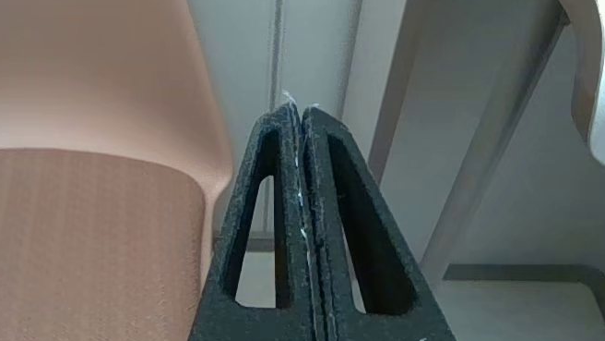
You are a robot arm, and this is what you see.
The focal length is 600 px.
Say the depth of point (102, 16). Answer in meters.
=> 0.456
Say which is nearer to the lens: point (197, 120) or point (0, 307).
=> point (0, 307)
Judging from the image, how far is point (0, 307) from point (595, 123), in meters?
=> 0.410
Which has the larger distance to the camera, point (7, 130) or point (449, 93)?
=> point (449, 93)
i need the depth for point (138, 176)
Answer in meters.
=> 0.507
